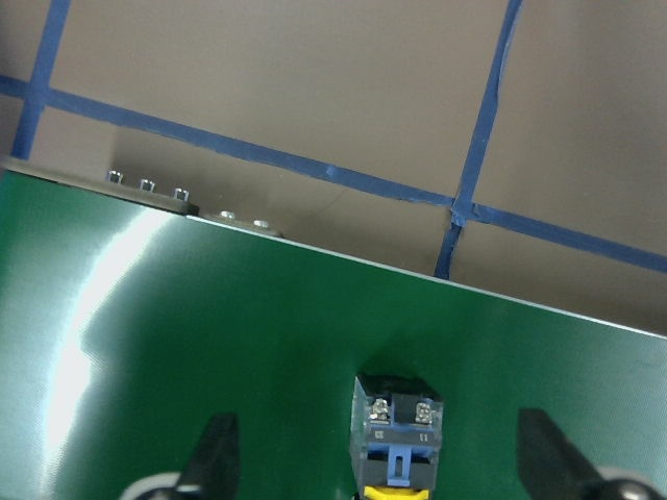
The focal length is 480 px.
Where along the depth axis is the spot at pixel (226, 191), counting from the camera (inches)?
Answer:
I'd estimate 10.8 in.
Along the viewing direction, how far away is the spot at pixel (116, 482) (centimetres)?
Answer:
It's about 20.2 cm away.
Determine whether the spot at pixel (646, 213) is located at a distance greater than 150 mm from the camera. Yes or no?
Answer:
Yes
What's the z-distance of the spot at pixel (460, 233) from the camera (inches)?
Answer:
Depth: 11.2 in.
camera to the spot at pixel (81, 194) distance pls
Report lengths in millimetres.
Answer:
It's about 198 mm away.
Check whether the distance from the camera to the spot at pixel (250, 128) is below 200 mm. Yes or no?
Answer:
No
